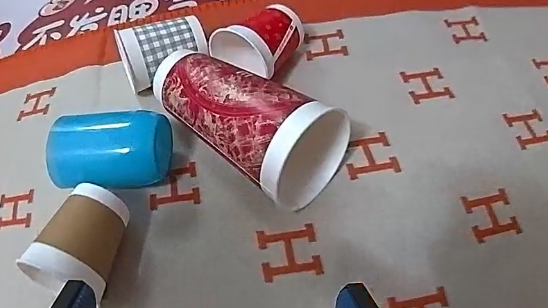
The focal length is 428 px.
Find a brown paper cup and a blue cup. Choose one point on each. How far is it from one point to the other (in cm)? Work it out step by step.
Brown paper cup: at (73, 242), depth: about 32.1 cm
Blue cup: at (109, 149), depth: about 37.2 cm
Difference in the image plane: about 8.0 cm
Depth difference = 37.2 - 32.1 = 5.1 cm
Total distance = sqrt(difference in the image plane^2 + depth difference^2) = sqrt(8.0^2 + 5.1^2) = 9.5 cm
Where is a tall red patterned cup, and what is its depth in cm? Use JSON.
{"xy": [250, 127], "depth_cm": 32.3}
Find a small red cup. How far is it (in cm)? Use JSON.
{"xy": [259, 39], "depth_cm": 39.7}
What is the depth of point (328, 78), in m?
0.437
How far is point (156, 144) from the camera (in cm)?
37.4
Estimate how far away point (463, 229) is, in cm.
31.9
